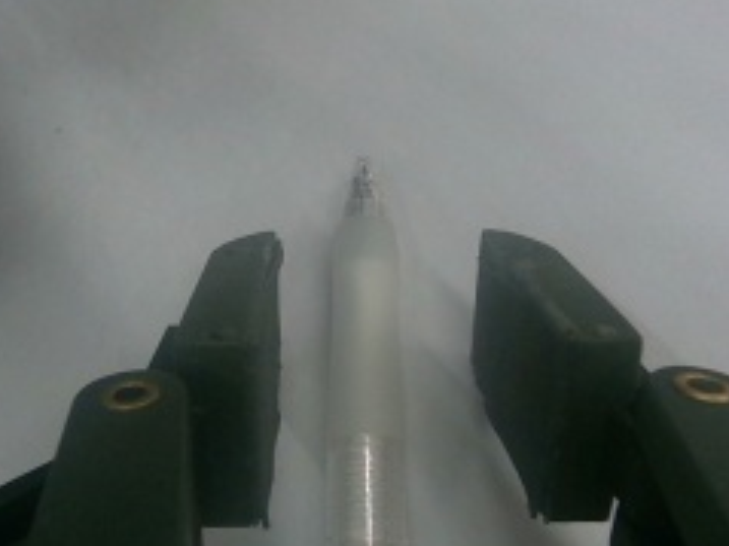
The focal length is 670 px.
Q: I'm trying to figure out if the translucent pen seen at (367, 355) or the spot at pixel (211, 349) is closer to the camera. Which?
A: spot at pixel (211, 349)
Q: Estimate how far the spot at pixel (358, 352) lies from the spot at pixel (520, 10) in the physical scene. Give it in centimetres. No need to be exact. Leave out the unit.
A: 9
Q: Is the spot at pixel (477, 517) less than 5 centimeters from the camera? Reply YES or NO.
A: NO
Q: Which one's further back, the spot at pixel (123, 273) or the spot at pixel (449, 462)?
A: spot at pixel (123, 273)
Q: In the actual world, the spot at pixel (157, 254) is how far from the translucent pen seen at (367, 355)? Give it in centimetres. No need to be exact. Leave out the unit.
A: 5
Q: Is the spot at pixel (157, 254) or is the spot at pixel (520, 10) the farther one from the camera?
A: spot at pixel (520, 10)
